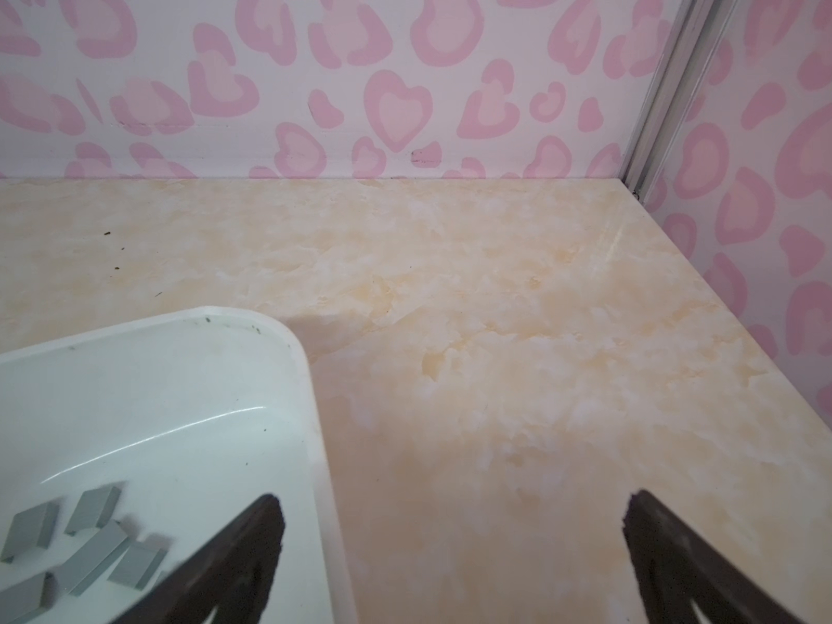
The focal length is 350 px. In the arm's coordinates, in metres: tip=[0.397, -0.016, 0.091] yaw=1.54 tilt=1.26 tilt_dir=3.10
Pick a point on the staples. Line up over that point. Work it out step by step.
Staples: at (94, 558)
Where the gripper would land: (443, 577)
Error right in the picture ≈ -0.150 m
Error up in the picture ≈ 0.007 m
Picture right, in the arm's axes = (cos(yaw), sin(yaw)) = (cos(1.54), sin(1.54)) = (0.031, 1.000)
Picture up, in the arm's axes = (-sin(yaw), cos(yaw)) = (-1.000, 0.031)
Move = error right · picture right + error up · picture up = -0.150 · (0.031, 1.000) + 0.007 · (-1.000, 0.031) = (-0.012, -0.150) m
Goal = tip + move = (0.397, -0.016) + (-0.012, -0.150) = (0.385, -0.166) m
Distance to move = √((-0.012)² + (-0.150)²) = 0.150 m
Lined up already (within 0.02 m)? 0.150 ≥ 0.02, so no
